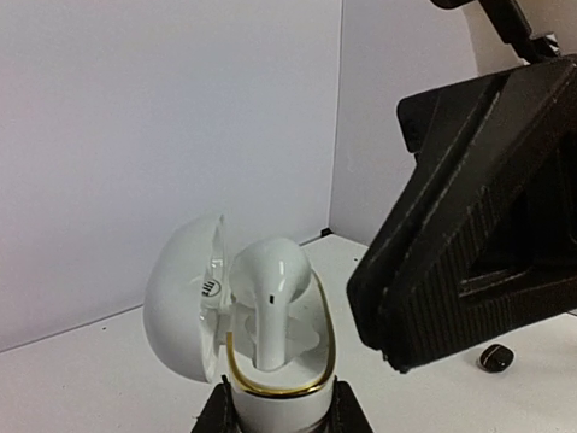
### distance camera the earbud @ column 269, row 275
87 mm

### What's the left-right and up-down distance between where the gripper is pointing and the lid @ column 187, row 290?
19 mm to the left; 36 mm up

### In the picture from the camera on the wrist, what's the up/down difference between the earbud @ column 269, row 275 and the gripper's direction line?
34 mm up

